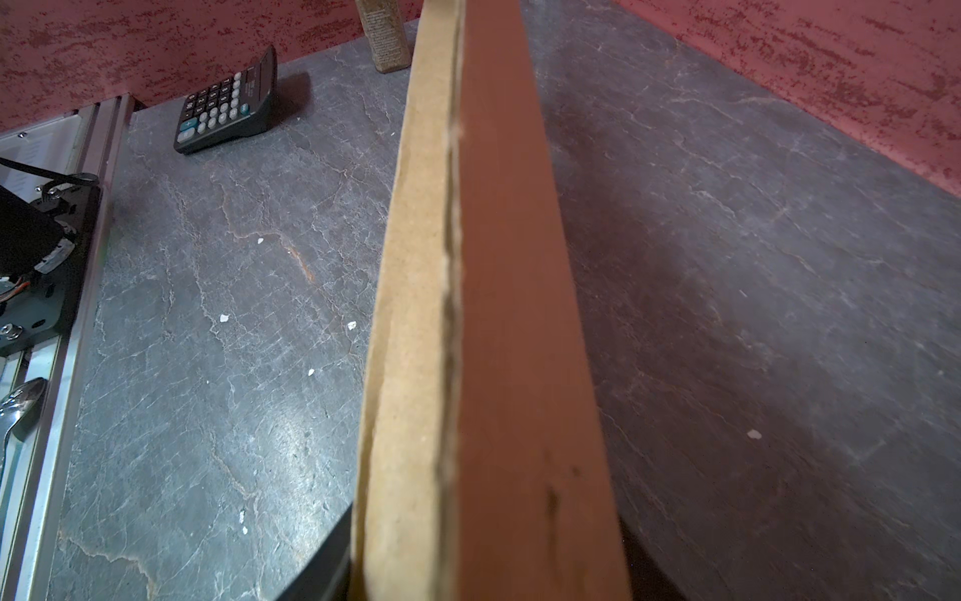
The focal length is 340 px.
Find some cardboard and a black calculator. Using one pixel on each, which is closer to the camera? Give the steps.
Cardboard: at (438, 531), depth ≈ 5.4 cm
Black calculator: at (225, 111), depth ≈ 41.7 cm
Compare the depths: 5.4 < 41.7
Closer: cardboard
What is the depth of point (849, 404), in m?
0.212
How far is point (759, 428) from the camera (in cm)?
21.0
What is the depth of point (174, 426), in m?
0.247
